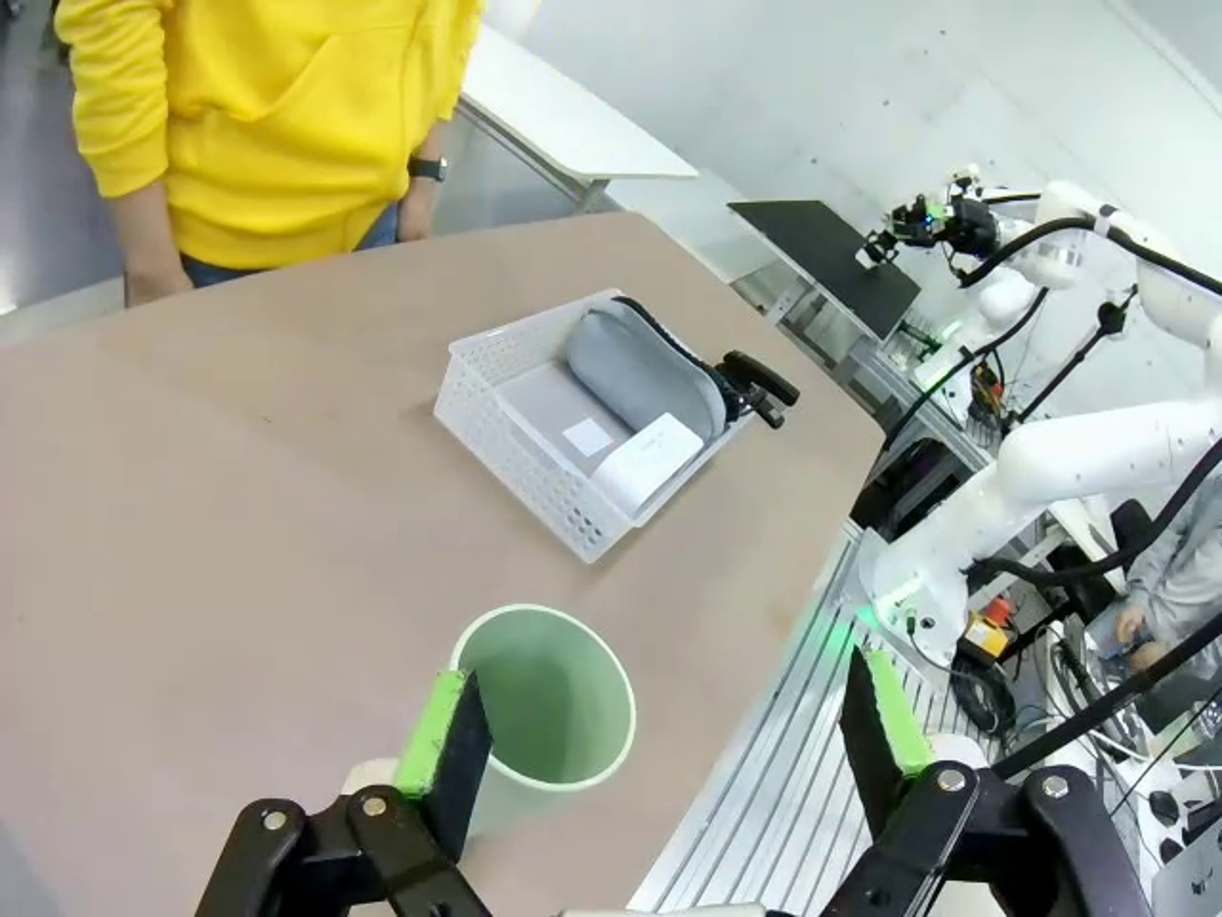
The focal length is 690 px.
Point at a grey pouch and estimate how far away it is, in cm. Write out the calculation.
Location: (625, 358)
Opposite edges: (581, 320), (715, 436)
Size in pixels = √((715 - 581)² + (436 - 320)²) = 177 px
Actual size ≈ 18.3 cm
Depth = focal length · actual size / size in pixels = 690 · 18.3 / 177 = 71.3 cm
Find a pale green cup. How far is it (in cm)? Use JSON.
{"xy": [554, 682], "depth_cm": 34.2}
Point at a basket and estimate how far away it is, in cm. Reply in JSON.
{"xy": [516, 367], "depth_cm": 68.3}
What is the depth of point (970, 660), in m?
1.008
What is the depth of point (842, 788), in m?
0.733
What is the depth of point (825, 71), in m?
2.898
